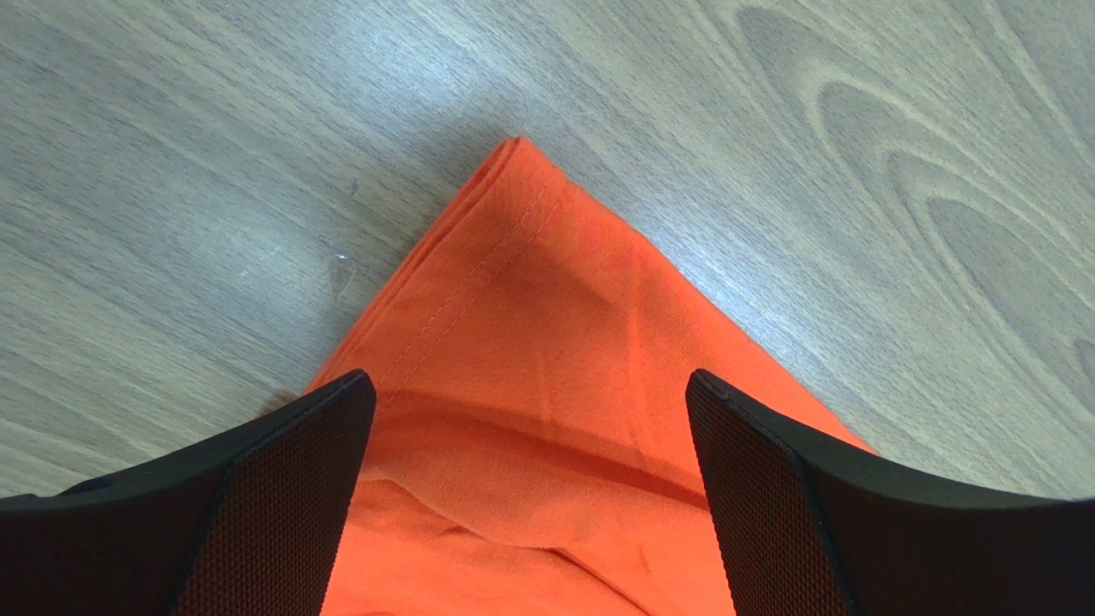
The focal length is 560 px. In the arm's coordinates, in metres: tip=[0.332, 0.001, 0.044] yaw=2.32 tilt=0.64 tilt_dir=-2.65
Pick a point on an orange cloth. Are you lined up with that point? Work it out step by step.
Orange cloth: pixel (530, 340)
Where the gripper would land if it went straight down: (516, 354)
Gap right in the picture ≈ 0.005 m
Gap up in the picture ≈ 0.004 m
Picture right, in the arm's axes = (cos(yaw), sin(yaw)) = (cos(2.32), sin(2.32)) = (-0.681, 0.732)
Picture up, in the arm's axes = (-sin(yaw), cos(yaw)) = (-0.732, -0.681)
Move = gap right × picture right + gap up × picture up = 0.005 × (-0.681, 0.732) + 0.004 × (-0.732, -0.681) = (-0.006, 0.001) m
New position = tip + move = (0.332, 0.001) + (-0.006, 0.001) = (0.326, 0.002) m
Distance to move = √((-0.006)² + 0.001²) = 0.006 m
Lined up (within 0.02 m)? 0.006 < 0.02, so yes
